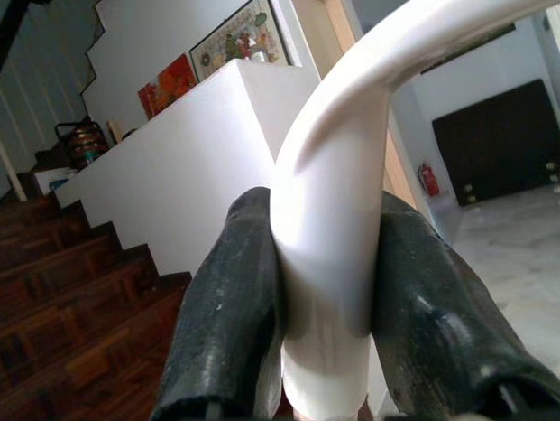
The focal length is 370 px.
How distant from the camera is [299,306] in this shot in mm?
72

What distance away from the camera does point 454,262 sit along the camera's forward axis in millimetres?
62

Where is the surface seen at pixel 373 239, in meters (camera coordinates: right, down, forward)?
(0.017, 0.005, 0.067)

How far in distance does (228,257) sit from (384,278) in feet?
0.094

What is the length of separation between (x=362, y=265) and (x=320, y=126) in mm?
27

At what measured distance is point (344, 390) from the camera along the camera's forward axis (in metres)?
0.087

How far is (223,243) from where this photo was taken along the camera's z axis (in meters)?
0.065

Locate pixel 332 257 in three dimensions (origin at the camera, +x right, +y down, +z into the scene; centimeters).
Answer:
(0.9, 0.8, 6.5)

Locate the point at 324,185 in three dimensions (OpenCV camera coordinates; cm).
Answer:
(0.7, -0.4, 6.1)

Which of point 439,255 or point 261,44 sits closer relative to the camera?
point 439,255

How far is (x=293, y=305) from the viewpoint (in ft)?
0.238

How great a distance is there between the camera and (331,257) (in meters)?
0.065

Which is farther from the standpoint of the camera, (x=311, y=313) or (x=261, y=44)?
(x=261, y=44)

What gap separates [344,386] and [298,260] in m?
0.039

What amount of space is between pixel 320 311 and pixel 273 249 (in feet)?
0.054

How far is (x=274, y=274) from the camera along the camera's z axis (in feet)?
0.206

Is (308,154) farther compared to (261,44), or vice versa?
(261,44)

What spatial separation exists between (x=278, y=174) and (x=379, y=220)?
0.069 feet

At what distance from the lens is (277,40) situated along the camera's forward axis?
103.7cm

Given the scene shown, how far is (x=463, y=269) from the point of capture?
62 millimetres
